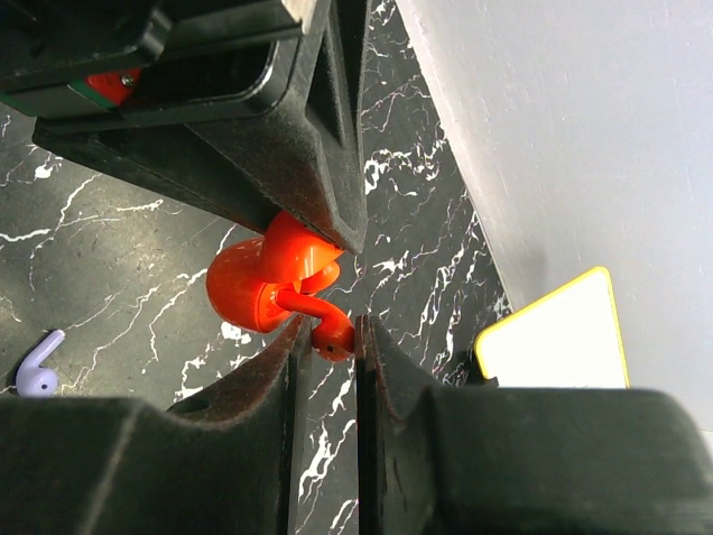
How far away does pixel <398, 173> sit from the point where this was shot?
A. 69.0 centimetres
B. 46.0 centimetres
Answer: B
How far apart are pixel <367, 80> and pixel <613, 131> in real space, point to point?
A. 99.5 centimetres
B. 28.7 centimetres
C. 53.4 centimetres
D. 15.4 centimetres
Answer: B
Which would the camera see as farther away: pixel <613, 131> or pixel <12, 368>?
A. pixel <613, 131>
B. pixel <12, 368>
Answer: A
